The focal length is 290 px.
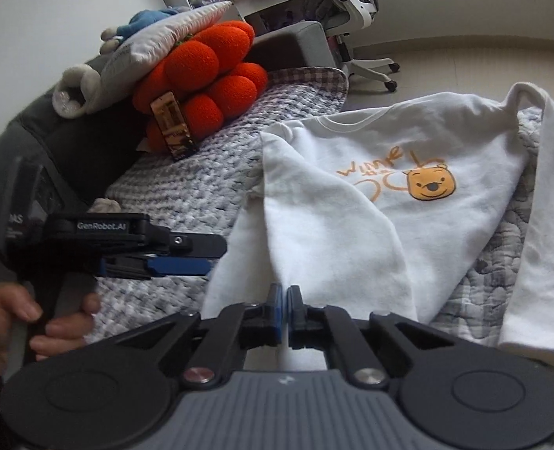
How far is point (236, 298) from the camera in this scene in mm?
254

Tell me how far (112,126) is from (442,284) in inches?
35.92

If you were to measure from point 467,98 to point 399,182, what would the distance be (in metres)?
0.14

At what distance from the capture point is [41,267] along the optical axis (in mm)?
173

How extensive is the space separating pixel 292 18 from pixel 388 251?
2.06 metres

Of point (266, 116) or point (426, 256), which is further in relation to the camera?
point (266, 116)

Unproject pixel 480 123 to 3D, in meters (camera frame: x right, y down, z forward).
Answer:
(0.211, -0.105, 0.235)

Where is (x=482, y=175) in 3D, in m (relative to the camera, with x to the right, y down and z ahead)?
(0.181, -0.043, 0.208)

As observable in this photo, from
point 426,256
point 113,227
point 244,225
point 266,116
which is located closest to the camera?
point 113,227

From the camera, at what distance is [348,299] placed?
163 mm

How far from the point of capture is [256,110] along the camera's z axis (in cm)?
66.0

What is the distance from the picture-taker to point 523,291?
136 mm

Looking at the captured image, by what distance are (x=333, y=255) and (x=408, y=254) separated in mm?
60

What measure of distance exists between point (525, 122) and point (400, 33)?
6.454 ft

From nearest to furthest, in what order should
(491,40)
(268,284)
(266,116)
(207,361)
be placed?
1. (207,361)
2. (268,284)
3. (266,116)
4. (491,40)

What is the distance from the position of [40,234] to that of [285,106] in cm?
58.5

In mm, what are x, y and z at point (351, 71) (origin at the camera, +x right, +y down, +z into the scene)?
(419, -867, 1448)

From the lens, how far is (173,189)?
533 mm

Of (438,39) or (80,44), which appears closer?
(80,44)

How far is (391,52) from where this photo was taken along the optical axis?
1770mm

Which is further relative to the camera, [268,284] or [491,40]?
[491,40]

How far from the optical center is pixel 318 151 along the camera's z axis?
0.37m

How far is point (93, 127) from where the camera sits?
72.5 centimetres
